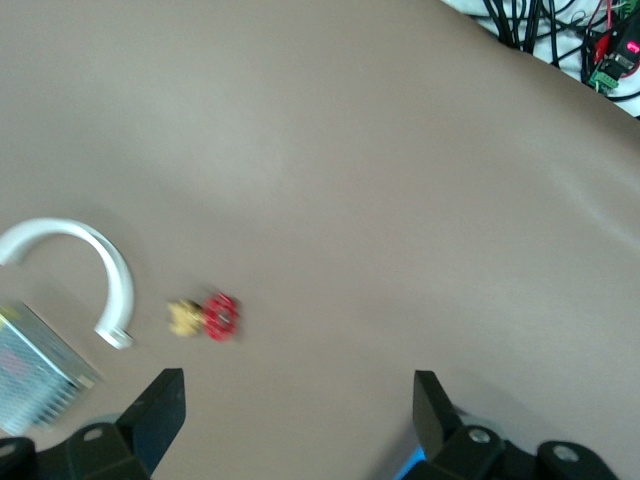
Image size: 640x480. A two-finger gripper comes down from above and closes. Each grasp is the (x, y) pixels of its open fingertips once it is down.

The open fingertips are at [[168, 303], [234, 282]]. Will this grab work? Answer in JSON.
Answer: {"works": false, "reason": "slips"}

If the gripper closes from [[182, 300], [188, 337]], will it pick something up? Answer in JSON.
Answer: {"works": true}

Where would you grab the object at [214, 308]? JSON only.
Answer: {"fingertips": [[184, 290], [239, 342]]}

